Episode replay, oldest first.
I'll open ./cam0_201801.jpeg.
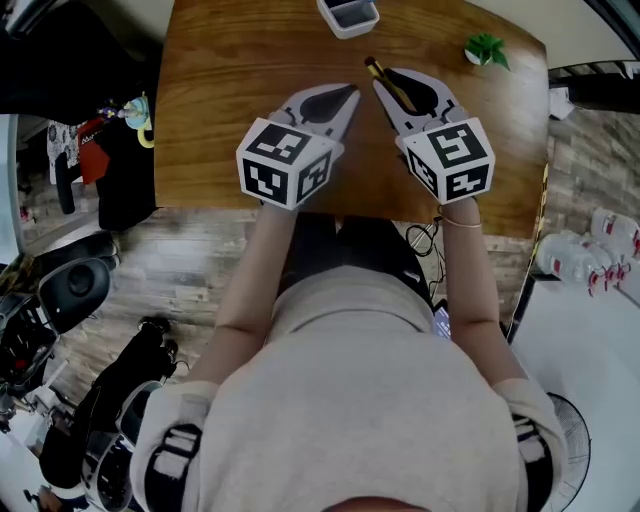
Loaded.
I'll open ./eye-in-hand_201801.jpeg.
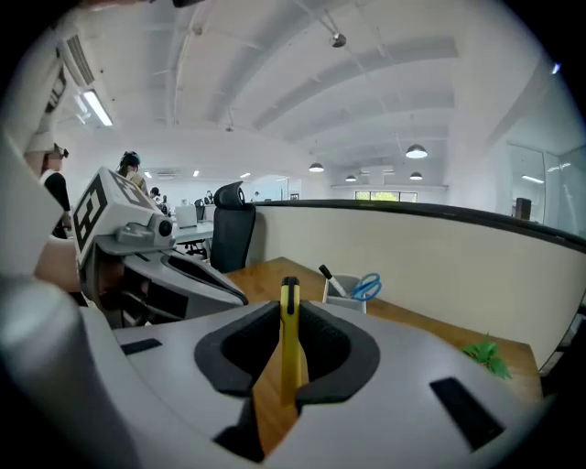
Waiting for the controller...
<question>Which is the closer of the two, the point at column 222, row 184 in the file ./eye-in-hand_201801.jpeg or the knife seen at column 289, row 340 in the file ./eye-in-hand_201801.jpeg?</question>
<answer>knife seen at column 289, row 340 in the file ./eye-in-hand_201801.jpeg</answer>
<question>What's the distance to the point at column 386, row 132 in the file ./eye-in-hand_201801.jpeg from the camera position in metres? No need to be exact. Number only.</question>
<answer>3.2</answer>
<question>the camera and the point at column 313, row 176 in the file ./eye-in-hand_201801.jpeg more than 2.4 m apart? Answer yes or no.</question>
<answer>Yes.</answer>
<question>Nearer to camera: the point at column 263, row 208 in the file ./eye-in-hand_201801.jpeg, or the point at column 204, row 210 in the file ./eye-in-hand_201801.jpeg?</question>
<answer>point at column 263, row 208 in the file ./eye-in-hand_201801.jpeg</answer>
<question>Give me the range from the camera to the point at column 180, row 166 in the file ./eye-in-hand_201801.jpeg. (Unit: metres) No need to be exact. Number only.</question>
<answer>3.2</answer>
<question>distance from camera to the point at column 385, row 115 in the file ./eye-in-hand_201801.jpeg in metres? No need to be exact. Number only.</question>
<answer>2.6</answer>
